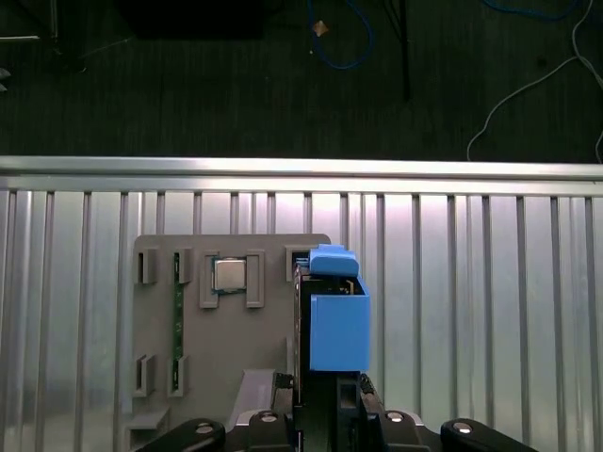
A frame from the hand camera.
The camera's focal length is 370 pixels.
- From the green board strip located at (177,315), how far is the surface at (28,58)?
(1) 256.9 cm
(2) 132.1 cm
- 2
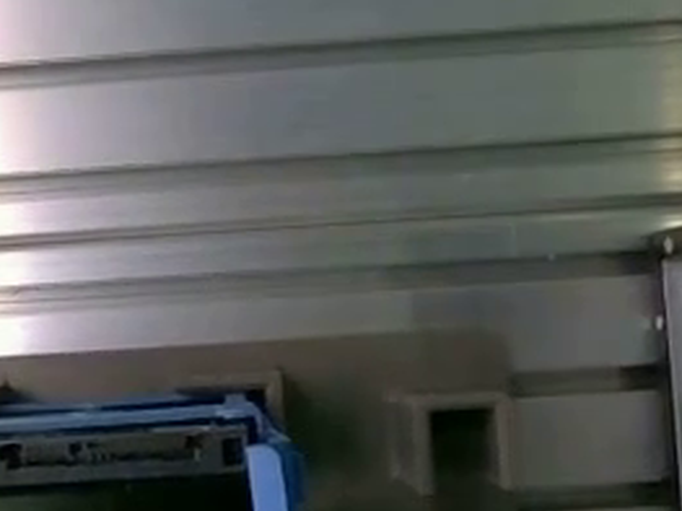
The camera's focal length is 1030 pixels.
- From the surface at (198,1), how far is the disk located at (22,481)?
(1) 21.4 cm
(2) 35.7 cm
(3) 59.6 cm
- 1
